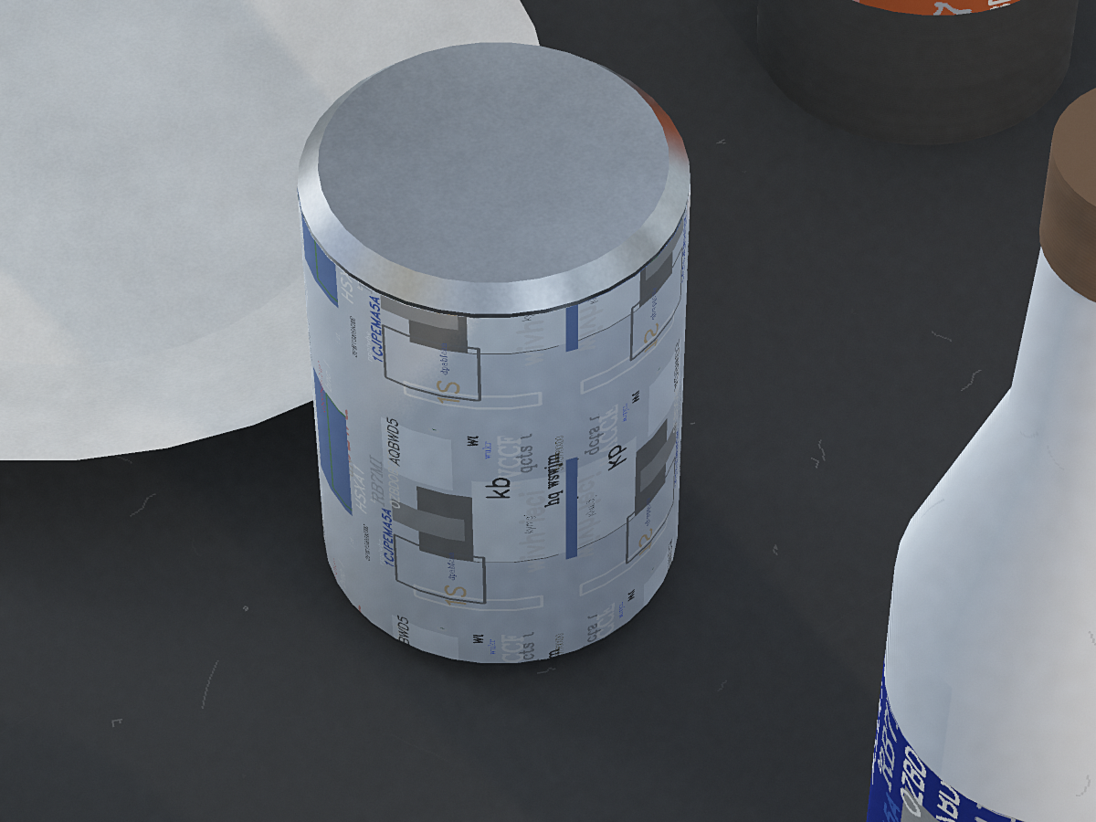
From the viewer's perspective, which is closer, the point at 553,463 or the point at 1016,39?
the point at 553,463

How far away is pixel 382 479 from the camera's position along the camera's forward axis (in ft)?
2.205

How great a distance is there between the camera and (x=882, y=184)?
2.640ft

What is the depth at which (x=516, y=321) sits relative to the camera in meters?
0.630

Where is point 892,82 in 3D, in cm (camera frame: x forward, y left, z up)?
(80.1, -8.0, 7.6)

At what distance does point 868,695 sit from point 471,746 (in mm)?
81

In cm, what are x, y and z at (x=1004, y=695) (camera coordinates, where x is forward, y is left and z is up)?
(52.3, -6.9, -4.3)

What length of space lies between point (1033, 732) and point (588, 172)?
168 millimetres

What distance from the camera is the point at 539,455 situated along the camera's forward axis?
0.657 m

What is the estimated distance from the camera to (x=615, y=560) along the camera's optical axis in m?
0.691

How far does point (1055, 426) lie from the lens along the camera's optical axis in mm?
499

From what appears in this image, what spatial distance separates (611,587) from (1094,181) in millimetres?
244

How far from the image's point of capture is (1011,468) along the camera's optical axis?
51.1 centimetres

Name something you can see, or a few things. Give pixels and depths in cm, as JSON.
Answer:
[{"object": "can", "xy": [497, 348], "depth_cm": 63.4}]

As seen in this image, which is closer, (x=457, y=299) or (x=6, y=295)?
(x=457, y=299)

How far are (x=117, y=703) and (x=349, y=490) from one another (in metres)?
0.067

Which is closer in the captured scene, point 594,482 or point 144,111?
point 594,482

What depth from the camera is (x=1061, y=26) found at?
808 millimetres
